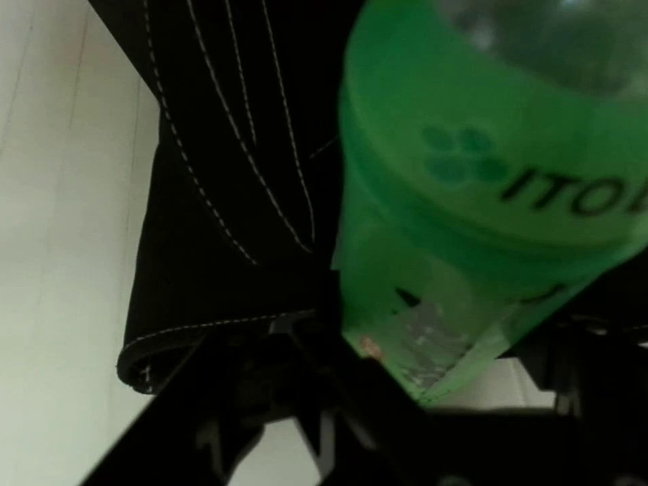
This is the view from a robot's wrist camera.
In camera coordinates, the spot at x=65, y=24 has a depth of 651 mm.
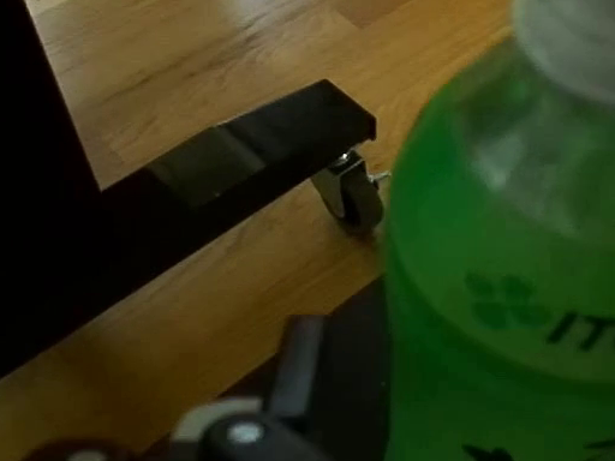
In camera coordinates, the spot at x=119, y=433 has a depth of 778 mm.
